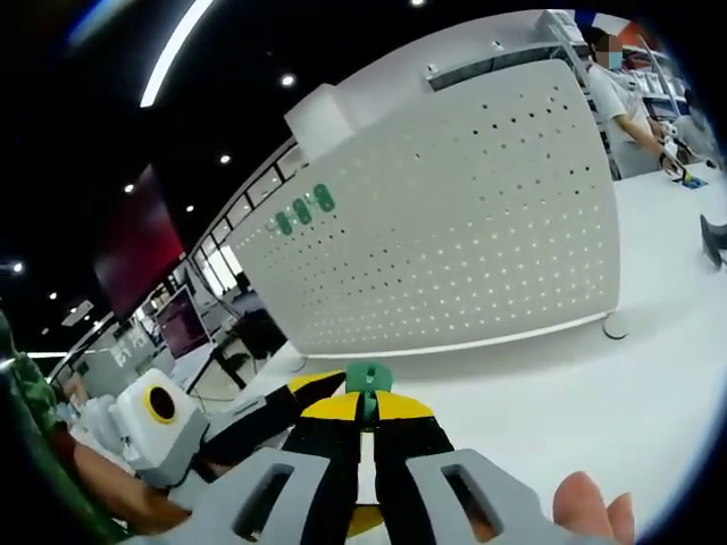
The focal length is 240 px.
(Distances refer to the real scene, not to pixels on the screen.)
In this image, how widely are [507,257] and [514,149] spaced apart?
140 mm

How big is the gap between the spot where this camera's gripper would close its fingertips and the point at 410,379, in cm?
27.8

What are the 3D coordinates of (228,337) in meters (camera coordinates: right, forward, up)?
(-2.696, 4.038, -1.104)

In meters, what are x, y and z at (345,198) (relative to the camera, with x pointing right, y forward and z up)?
(-0.031, 0.330, 0.119)

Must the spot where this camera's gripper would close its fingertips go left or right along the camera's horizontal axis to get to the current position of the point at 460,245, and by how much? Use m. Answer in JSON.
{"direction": "right", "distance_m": 0.112}

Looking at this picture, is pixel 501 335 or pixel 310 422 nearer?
pixel 310 422

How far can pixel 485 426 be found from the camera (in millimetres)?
230

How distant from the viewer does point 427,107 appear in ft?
0.730

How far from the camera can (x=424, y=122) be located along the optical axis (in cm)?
23.5

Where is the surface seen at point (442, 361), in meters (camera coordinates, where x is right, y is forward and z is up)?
(0.127, 0.377, -0.136)

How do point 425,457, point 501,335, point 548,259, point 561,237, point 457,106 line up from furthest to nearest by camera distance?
point 501,335, point 548,259, point 561,237, point 457,106, point 425,457

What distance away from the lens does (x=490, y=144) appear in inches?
8.57

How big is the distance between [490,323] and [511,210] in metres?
0.176

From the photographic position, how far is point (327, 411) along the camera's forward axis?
80mm

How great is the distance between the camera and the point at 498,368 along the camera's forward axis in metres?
0.301

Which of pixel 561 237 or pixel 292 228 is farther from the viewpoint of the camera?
pixel 292 228

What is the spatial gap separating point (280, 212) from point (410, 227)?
23.1cm

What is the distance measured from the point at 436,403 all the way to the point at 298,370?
0.386 meters

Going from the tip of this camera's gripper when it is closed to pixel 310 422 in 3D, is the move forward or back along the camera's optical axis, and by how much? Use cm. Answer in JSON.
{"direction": "back", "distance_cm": 5.8}

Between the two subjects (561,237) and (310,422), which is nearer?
(310,422)

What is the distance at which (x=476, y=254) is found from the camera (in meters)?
0.295

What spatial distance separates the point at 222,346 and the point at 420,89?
200.73 inches

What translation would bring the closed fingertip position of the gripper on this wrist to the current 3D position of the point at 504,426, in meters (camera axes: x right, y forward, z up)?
(0.154, 0.087, -0.119)

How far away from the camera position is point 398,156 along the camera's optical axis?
0.270 meters

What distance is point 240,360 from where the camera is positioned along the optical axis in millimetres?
2957

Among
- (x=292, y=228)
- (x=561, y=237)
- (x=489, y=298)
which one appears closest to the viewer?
(x=561, y=237)

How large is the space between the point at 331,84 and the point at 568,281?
318.9 cm
